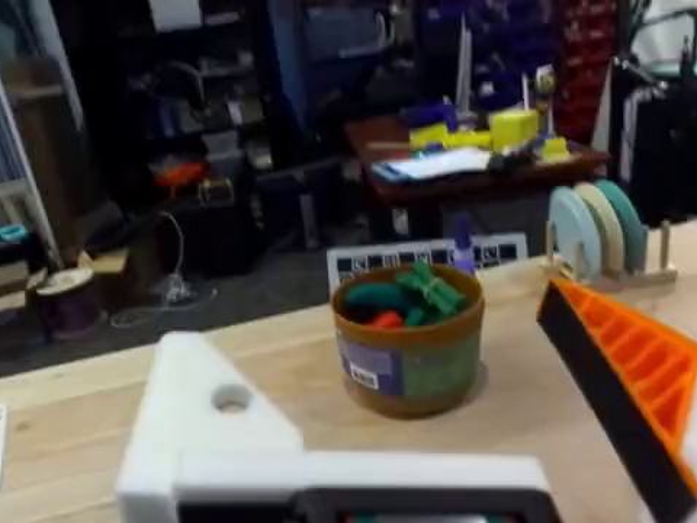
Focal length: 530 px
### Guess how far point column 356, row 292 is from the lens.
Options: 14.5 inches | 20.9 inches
20.9 inches

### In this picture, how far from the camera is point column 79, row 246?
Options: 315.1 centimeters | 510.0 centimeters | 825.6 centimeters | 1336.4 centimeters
315.1 centimeters

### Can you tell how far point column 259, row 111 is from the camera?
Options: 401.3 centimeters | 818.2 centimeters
401.3 centimeters

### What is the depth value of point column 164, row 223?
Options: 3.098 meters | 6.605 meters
3.098 meters

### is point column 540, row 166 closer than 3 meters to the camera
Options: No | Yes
Yes

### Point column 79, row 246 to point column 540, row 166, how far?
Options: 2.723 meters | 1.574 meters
2.723 meters

